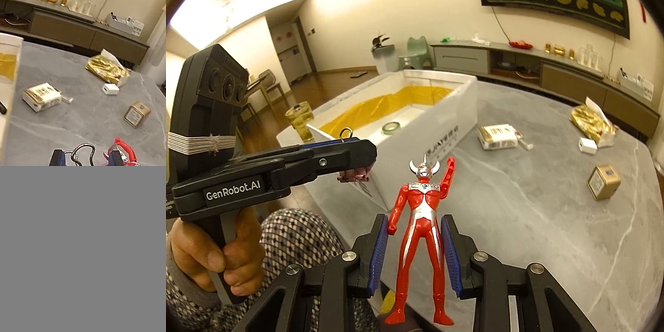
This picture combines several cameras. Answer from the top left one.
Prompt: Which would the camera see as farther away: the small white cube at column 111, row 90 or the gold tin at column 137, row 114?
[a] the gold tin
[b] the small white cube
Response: b

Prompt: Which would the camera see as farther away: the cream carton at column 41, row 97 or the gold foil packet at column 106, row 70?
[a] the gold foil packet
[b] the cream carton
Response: a

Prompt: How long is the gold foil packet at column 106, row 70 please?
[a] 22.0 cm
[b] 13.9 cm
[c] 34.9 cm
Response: b

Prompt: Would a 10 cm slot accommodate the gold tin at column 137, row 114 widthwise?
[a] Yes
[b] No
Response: a

